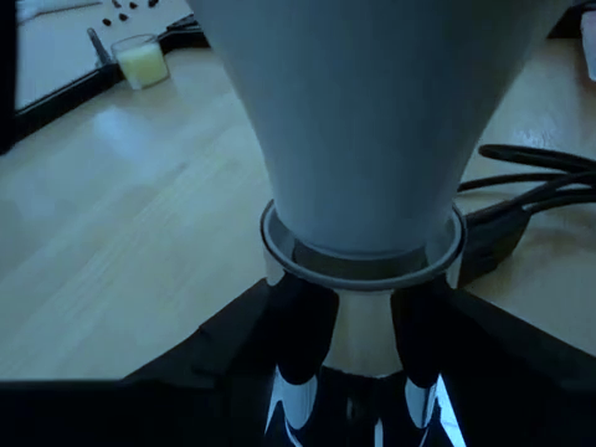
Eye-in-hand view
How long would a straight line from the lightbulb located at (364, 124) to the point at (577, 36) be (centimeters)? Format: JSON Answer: {"answer_cm": 42.0}
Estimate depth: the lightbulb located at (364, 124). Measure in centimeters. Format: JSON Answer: {"answer_cm": 5.1}
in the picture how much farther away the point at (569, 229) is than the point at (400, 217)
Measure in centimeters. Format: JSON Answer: {"answer_cm": 12.1}
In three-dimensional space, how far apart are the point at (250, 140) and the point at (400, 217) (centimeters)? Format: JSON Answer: {"answer_cm": 25.7}
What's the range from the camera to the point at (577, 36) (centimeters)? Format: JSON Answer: {"answer_cm": 35.2}
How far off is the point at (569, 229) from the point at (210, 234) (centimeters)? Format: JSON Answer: {"answer_cm": 18.6}
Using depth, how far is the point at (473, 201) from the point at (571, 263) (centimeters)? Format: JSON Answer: {"answer_cm": 5.8}
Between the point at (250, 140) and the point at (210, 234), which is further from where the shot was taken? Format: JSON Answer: {"answer": "point at (250, 140)"}
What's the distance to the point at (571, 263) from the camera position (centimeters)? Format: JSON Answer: {"answer_cm": 17.1}
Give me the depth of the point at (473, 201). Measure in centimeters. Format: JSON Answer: {"answer_cm": 21.3}
